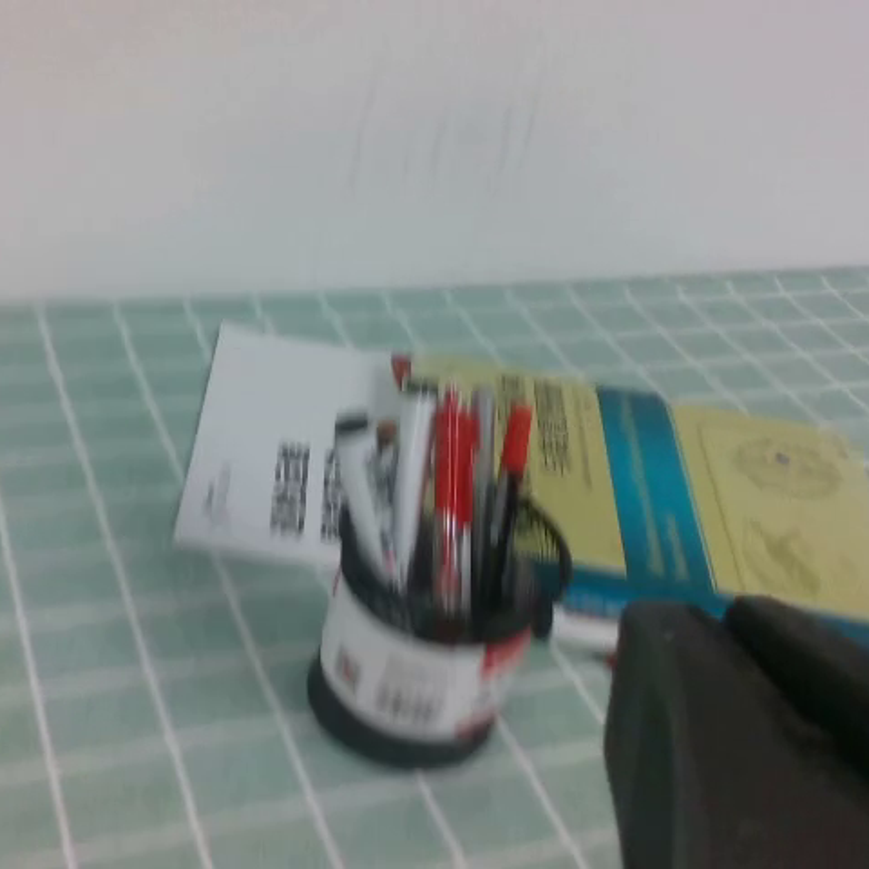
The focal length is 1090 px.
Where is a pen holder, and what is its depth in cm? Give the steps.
Position in the image: (413, 697)
Endpoints: (330, 605), (528, 647)
Size in pixels = √((528 - 330)² + (647 - 605)²) = 202 px
Real size ≈ 7.6 cm
Distance = focal length × real size / size in pixels = 1090 × 7.6 / 202 = 41.0 cm
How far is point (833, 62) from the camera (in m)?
0.738
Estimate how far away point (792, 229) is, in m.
0.830
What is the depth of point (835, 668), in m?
0.095
